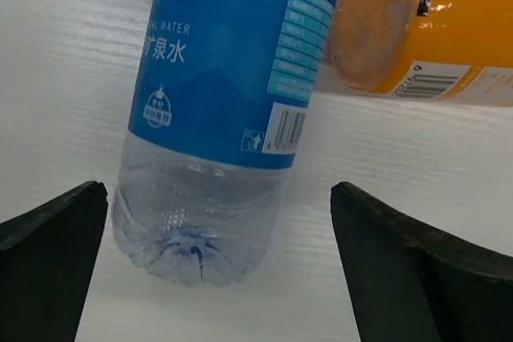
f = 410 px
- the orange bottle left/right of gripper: right
